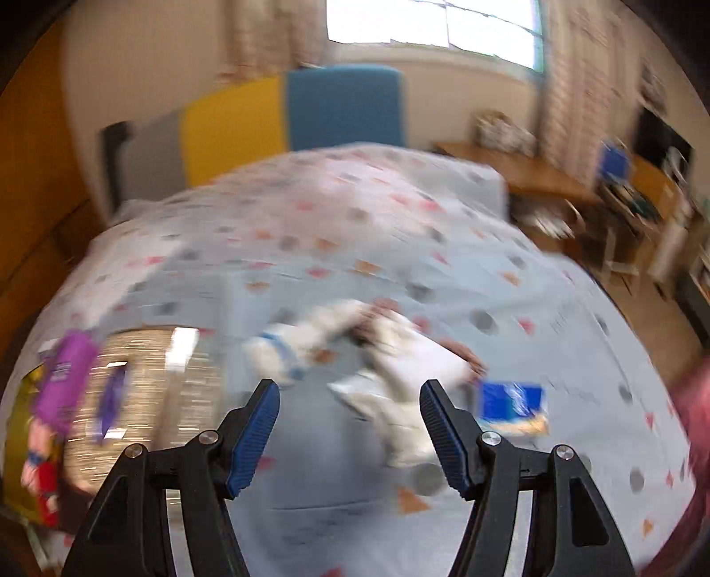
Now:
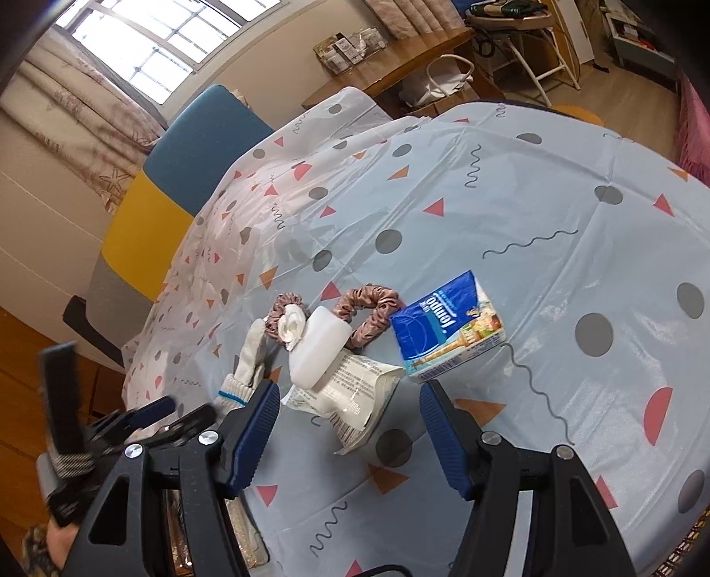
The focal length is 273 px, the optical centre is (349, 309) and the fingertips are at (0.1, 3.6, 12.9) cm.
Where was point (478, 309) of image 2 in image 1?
[539, 414]
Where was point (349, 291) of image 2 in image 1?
[448, 339]
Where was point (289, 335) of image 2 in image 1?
[396, 340]
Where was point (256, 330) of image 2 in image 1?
[351, 310]
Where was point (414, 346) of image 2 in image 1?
[492, 413]
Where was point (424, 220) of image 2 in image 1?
[515, 327]
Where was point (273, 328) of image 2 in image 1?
[365, 320]
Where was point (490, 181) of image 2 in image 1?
[567, 335]
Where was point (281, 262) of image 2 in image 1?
[383, 265]
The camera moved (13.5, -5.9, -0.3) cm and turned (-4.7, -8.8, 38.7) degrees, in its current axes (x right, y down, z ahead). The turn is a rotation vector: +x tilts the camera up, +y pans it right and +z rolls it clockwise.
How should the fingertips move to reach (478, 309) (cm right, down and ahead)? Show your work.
Match in image 1: (539, 414)
Lens distortion: too large to triangulate
Depth ≈ 16.7 cm
Right of the camera ≈ 8.6 cm
Down from the camera ≈ 0.0 cm
Offset = (right, down, depth) − fingertips = (8.6, 0.0, 16.7) − (0.1, 3.6, 12.9) = (8.5, -3.6, 3.8) cm
Between the fingers? no
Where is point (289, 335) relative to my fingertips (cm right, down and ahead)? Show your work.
Match in image 1: (396, 340)
Lens distortion: small
Without the rotation = (396, 340) rotated by (4.7, 8.8, -38.7) degrees = (440, 268)
Disparity in x = 440 − 289 = 151 px
Pixels from centre = 440 − 349 = 91 px
Depth = (focal length × move right − pixels from centre × move ahead) ÷ disparity = (273 × 13.5 − 91 × (-0.3)) ÷ 151 = (3685.5 − (-27.3)) ÷ 151 = 3712.8 ÷ 151 = 24.6 cm
Right of the camera = (x − centre x) × depth ÷ focal length = (289 − 349) × 24.6 ÷ 273 = -5.4 cm
Down from the camera = (y − centre y) × depth ÷ focal length = (335 − 309) × 24.6 ÷ 273 = 2.3 cm
Offset = (right, down, depth) − fingertips = (-5.4, 2.3, 24.6) − (0.1, 3.6, 12.9) = (-5.5, -1.3, 11.7) cm
Between the fingers? no
